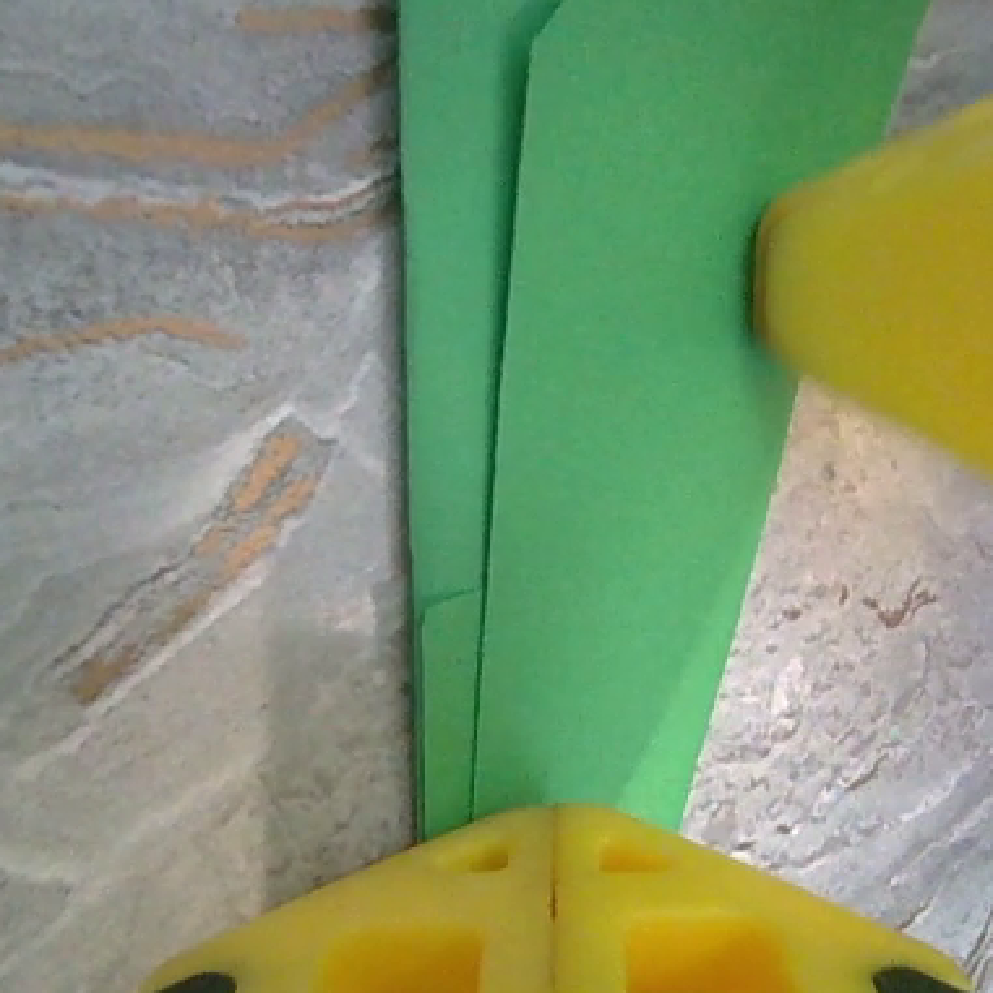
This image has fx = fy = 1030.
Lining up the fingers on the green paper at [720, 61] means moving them 16mm to the right and 66mm up.
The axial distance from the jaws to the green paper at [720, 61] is 30mm.
